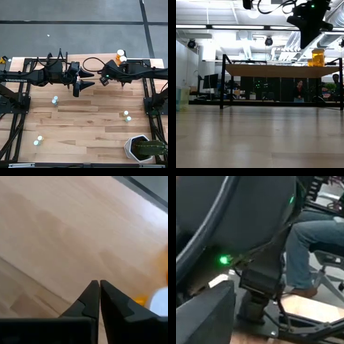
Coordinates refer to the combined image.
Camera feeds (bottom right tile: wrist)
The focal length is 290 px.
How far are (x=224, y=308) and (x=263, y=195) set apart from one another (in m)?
0.071

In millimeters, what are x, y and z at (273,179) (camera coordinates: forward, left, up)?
(142, -7, 41)

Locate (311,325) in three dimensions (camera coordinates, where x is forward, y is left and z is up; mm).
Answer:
(659, -120, -150)

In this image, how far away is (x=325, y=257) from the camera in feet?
6.182

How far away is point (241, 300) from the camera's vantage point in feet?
2.162

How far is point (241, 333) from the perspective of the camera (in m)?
0.612

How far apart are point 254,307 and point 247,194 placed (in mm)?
483

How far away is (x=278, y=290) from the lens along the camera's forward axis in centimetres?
59.0

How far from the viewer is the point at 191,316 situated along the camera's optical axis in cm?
7.6

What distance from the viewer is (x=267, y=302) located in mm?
611

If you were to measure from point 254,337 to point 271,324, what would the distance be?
4.3 centimetres

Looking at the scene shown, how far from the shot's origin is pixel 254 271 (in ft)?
1.857

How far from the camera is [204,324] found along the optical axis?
7.5 cm

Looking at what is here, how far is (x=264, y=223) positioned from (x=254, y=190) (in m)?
0.017

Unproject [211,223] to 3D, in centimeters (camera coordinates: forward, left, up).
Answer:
(12.5, 2.1, 1.6)

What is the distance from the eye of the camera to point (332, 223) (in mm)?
1755
